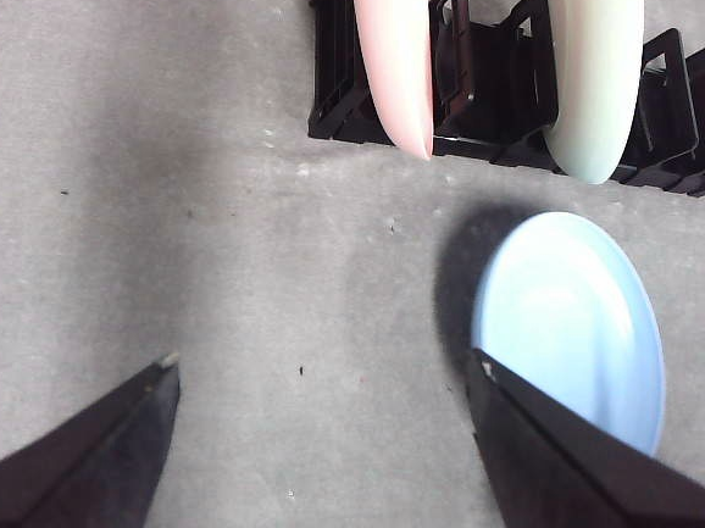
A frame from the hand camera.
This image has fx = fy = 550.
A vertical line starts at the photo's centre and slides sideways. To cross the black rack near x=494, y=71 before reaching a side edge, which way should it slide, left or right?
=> Right.
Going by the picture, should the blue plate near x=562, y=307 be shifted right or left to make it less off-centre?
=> Left.
